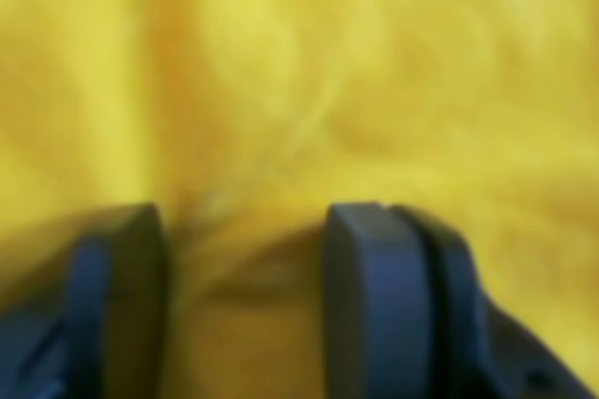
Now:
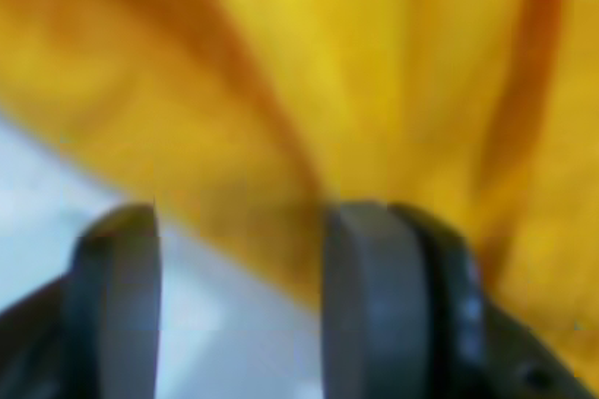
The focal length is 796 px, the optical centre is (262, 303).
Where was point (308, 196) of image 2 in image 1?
out of view
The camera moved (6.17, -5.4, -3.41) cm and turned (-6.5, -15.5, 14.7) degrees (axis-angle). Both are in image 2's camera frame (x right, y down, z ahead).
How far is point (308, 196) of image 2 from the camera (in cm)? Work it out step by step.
Same point in image 1: out of view, so can't triangulate
Depth ≈ 13.5 cm
